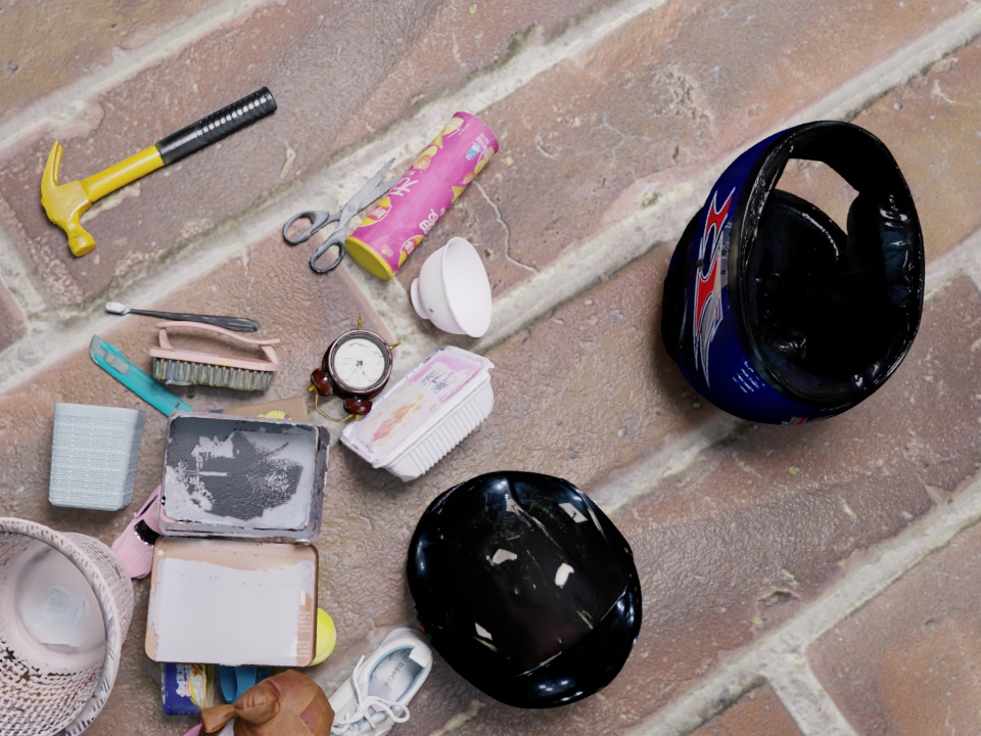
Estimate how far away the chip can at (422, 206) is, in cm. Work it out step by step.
Edge pixels: (487, 125), (361, 267)
True size across the line of sight ≈ 22.4 cm
Apparent size = √((487 - 361)² + (267 - 125)²) = 190 px
Focal length ≈ 940 px
Depth = focal length × true size / apparent size = 940 × 22.4 / 190 = 110.8 cm
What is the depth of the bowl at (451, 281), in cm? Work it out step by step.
Edge pixels: (458, 236), (458, 335)
True size across the line of sight ≈ 11.5 cm
Apparent size = 335 - 236 = 99 px
Depth = focal length × true size / apparent size = 940 × 11.5 / 99 = 109.2 cm
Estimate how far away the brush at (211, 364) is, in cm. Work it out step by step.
Edge pixels: (148, 350), (278, 361)
True size across the line of sight ≈ 14.9 cm
Apparent size = √((278 - 148)² + (361 - 350)²) = 130 px
Depth = focal length × true size / apparent size = 940 × 14.9 / 130 = 107.7 cm
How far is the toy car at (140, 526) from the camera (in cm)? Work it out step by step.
Edge pixels: (160, 484), (134, 579)
True size across the line of sight ≈ 11.1 cm
Apparent size = √((160 - 134)² + (579 - 484)²) = 98 px
Depth = focal length × true size / apparent size = 940 × 11.1 / 98 = 106.5 cm
